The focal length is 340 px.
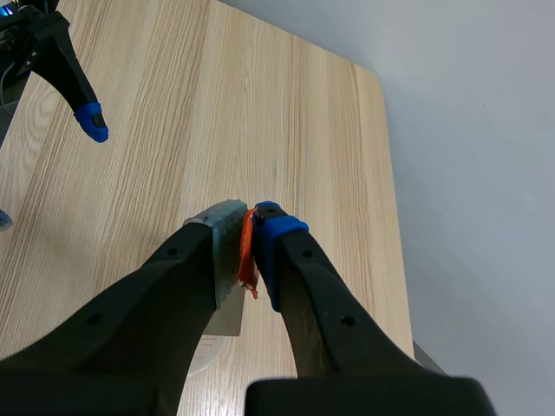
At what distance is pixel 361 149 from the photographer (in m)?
0.658

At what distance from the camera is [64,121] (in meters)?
0.419

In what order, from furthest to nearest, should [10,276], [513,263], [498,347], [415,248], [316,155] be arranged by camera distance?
[498,347] > [415,248] > [513,263] > [316,155] > [10,276]

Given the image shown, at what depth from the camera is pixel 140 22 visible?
20.50 inches

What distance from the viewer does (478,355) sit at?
47.28 inches

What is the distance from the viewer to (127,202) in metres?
0.422

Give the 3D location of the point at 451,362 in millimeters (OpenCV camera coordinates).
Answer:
(666, 621, 1326)

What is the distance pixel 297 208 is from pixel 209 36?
33.0 centimetres

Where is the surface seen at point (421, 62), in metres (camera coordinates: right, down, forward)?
(0.285, -0.296, 0.694)

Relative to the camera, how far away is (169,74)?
51.3 centimetres

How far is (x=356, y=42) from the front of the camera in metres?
0.740

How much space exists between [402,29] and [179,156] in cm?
51.8

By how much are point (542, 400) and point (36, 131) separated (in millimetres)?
1610

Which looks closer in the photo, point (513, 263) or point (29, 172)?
point (29, 172)

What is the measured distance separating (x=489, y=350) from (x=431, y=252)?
466 mm

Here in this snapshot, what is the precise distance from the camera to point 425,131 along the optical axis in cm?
78.3

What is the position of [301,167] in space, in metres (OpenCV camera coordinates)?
(0.031, -0.064, 0.571)

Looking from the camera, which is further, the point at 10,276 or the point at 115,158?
the point at 115,158

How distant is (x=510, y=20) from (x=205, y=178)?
0.578m

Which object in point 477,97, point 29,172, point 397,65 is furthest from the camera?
point 397,65

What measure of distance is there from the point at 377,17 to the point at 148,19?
443 mm

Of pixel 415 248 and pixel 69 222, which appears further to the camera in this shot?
pixel 415 248

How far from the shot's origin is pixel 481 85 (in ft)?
2.160
